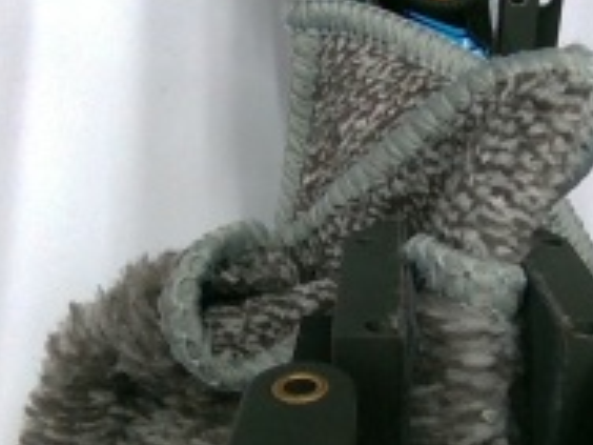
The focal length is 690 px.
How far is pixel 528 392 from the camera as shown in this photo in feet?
0.278

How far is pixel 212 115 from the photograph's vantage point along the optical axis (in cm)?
20.7

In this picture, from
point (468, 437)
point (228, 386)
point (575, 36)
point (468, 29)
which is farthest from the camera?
point (575, 36)

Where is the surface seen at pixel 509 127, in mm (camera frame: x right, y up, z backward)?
(30, 13, -94)

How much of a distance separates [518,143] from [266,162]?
11.4cm

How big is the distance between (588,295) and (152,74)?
0.535 feet

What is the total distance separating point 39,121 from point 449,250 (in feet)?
0.506

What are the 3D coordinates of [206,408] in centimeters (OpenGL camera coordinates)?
(-1.4, -3.0, -11.1)

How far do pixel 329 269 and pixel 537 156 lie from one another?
0.042 metres

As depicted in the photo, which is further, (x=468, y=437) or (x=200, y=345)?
(x=200, y=345)

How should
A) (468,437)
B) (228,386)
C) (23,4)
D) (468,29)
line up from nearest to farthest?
1. (468,437)
2. (228,386)
3. (468,29)
4. (23,4)

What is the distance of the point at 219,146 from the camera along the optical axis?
20.3cm

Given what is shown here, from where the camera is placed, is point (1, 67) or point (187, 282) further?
point (1, 67)

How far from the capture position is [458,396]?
0.087 meters

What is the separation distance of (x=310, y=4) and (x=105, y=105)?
0.318ft

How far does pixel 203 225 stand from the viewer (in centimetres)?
19.5

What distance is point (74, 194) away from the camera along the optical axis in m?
0.201

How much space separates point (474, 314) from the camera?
89 mm

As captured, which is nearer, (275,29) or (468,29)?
(468,29)

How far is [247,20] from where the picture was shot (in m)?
0.218

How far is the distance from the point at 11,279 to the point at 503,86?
14.8 centimetres

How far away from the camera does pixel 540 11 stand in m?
0.146

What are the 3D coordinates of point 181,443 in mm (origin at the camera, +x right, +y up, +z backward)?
(-17, -34, -109)
